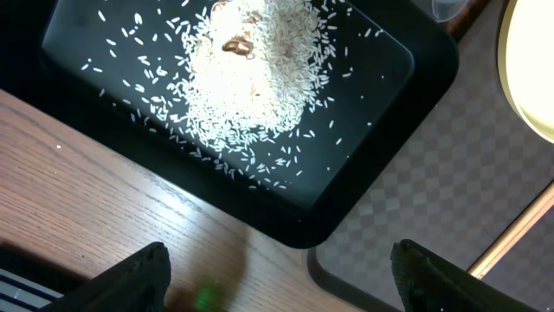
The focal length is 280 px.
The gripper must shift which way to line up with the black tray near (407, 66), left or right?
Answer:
Right.
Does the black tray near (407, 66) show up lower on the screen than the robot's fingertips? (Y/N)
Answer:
N.
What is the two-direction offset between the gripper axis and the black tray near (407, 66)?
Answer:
Right by 10.1 centimetres, up by 3.9 centimetres.
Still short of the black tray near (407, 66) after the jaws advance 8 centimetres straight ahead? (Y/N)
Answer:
Y.
